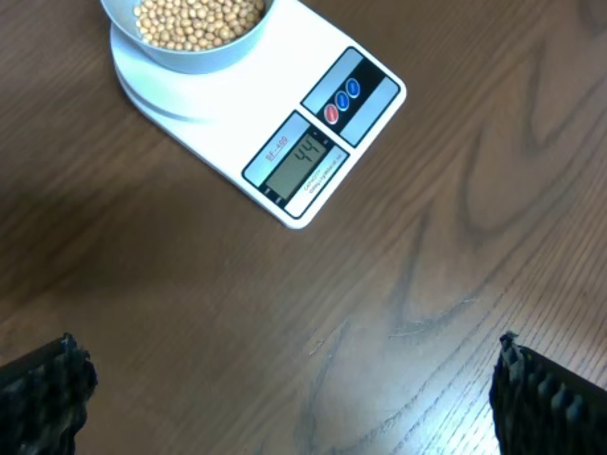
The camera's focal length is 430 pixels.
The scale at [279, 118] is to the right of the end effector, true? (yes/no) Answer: no
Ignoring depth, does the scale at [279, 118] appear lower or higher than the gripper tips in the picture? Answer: higher
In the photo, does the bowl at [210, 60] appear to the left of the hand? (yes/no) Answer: yes
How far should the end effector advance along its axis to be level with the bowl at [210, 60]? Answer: 9.3 in
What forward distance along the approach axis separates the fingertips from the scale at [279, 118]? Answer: 10.2 in
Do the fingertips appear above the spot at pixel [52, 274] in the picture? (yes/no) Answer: no
